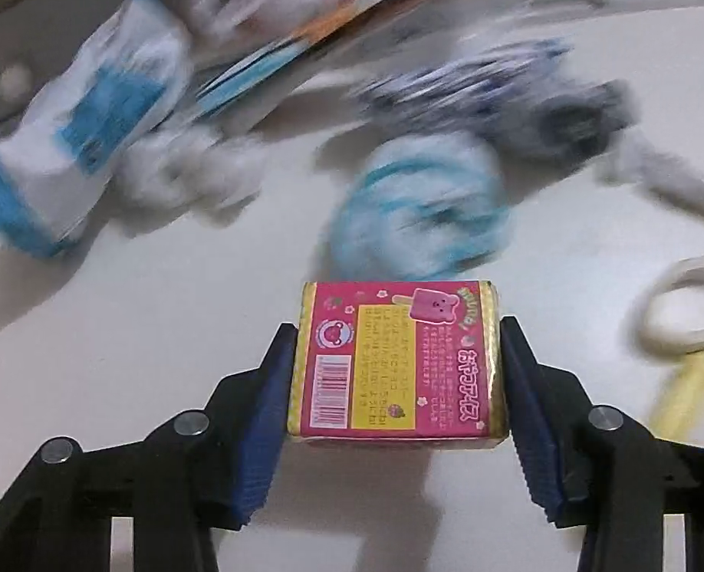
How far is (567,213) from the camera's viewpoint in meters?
0.19

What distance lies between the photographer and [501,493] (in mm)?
139

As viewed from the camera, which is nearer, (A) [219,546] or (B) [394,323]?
(B) [394,323]

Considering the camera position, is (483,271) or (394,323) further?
(483,271)

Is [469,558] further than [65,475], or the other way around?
[469,558]

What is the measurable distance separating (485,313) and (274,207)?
4.96 inches

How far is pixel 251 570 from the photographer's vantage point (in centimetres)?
13.5

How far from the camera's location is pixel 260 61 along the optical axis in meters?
0.21

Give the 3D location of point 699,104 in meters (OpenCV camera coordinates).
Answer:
(0.221, -0.108, 0.222)

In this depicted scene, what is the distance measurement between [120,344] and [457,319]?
0.466ft

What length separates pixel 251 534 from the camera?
0.14m

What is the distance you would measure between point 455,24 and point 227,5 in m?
0.14

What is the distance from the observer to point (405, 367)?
109 millimetres

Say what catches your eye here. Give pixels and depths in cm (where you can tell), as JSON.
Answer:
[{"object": "light blue cloth", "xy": [422, 208], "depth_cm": 16.6}, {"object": "yellow strip", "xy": [683, 392], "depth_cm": 13.8}, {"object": "crumpled white paper", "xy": [192, 178], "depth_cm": 20.2}, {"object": "white table", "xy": [85, 331], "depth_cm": 18.7}, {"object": "tape ring", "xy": [691, 308]}]

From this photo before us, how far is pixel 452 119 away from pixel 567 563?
7.45 inches

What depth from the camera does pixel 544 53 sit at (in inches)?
8.17

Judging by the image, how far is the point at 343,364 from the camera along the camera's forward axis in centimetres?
11.1

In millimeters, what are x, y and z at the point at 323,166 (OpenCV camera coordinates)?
(-14, -57, 221)
